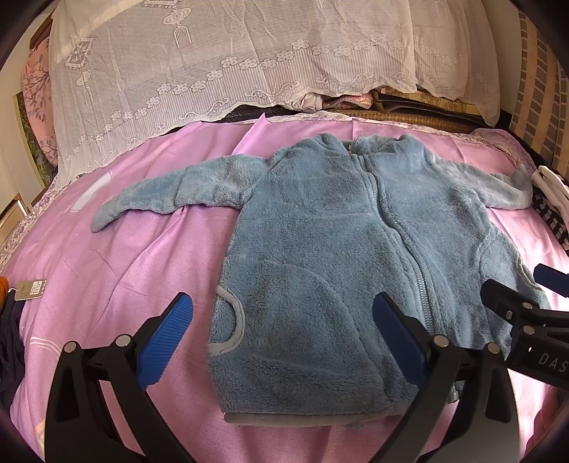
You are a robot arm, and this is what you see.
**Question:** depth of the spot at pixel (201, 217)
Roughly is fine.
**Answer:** 27 cm

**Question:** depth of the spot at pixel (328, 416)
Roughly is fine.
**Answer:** 9 cm

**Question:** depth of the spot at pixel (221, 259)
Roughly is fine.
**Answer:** 22 cm

